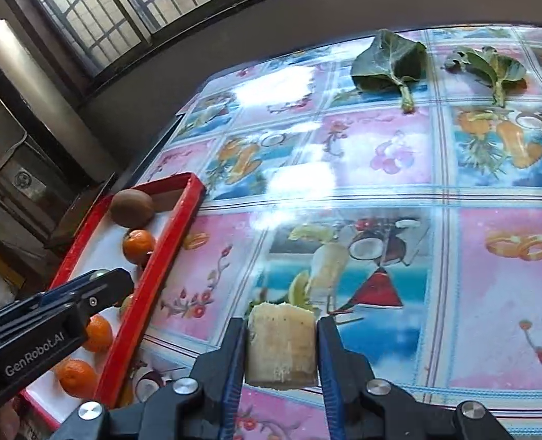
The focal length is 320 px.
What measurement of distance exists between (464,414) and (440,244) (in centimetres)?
14.7

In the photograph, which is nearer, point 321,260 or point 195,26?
point 321,260

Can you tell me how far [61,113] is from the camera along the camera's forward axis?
153.8 centimetres

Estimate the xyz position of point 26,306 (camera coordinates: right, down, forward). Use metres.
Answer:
(-0.166, 0.054, 0.161)

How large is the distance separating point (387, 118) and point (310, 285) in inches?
7.87

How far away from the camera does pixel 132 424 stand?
2.47 inches

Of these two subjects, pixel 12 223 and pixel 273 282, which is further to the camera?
pixel 12 223

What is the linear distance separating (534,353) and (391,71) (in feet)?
1.170

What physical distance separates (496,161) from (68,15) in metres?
2.380

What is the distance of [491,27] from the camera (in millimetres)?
326

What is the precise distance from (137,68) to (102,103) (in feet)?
1.319

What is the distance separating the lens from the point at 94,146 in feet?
5.751

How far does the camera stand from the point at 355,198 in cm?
24.6

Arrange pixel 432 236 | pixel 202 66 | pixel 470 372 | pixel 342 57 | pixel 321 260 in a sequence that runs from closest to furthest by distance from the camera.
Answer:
pixel 470 372 → pixel 432 236 → pixel 321 260 → pixel 342 57 → pixel 202 66

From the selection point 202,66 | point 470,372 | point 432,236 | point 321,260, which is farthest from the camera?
point 202,66

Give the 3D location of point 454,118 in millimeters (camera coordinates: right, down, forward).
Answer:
(177, -103, 262)

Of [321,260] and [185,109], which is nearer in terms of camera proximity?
[321,260]

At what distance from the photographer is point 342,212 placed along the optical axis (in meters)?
0.243

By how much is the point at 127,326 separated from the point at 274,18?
4.157 feet

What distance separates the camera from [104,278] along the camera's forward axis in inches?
6.96

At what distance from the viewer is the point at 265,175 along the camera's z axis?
324 millimetres

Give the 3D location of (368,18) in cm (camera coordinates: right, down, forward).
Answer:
(35.9, -77.5, 98.7)

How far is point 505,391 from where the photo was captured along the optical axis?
0.365 feet
